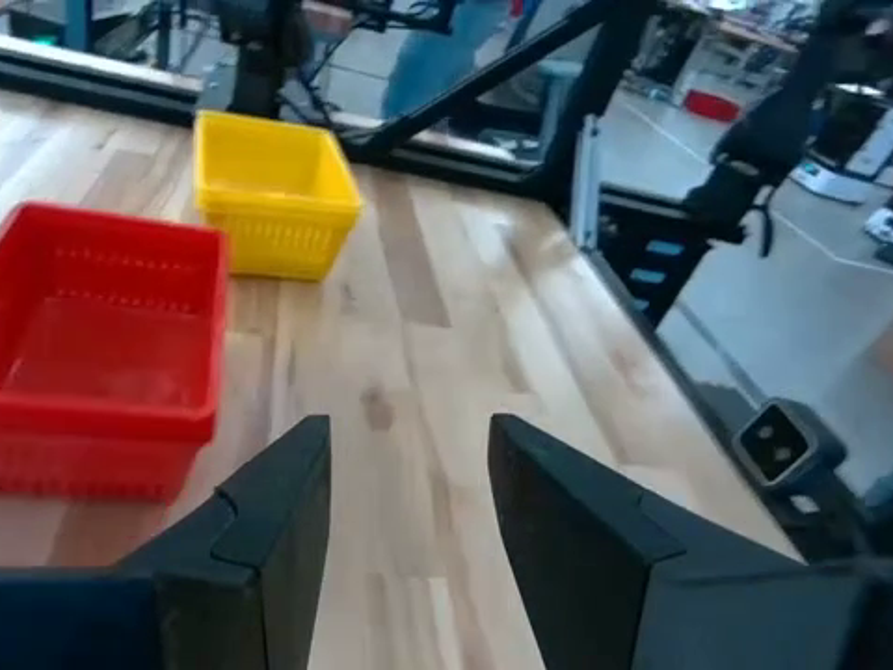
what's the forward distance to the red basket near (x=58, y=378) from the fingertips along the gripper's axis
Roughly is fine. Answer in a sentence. Projected onto the approach axis, the distance from the fingertips to the red basket near (x=58, y=378) comes to 8 inches.
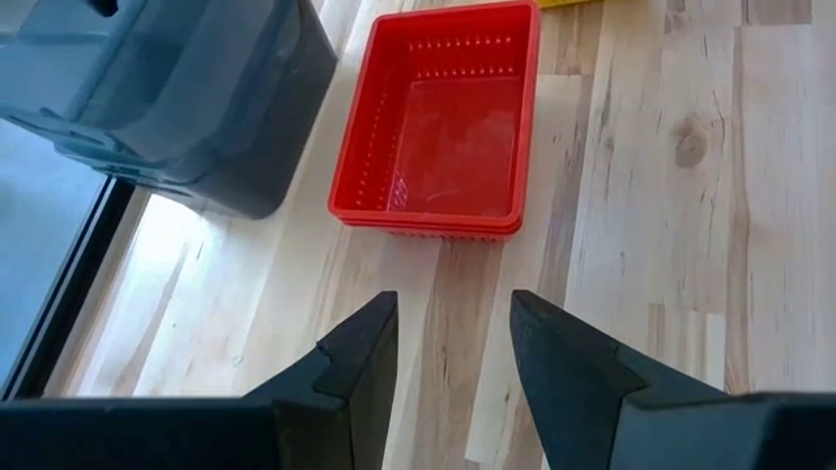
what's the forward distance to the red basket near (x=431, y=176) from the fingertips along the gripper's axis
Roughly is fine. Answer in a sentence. Projected onto the approach axis, the distance from the fingertips to the red basket comes to 9 inches.
